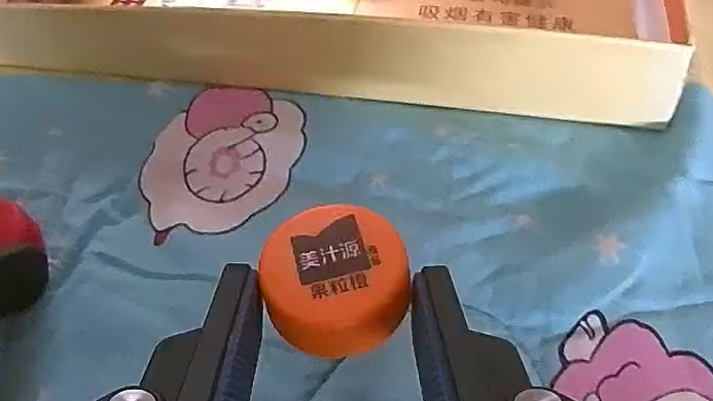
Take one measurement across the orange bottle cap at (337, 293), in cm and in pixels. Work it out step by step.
Physical size ≈ 3.1 cm
Edges: (320, 207), (350, 356)
Size in pixels = √((350 − 320)² + (356 − 207)²) = 152 px
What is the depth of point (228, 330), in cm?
9.8
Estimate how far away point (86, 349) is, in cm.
15.2
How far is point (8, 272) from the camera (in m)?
0.151
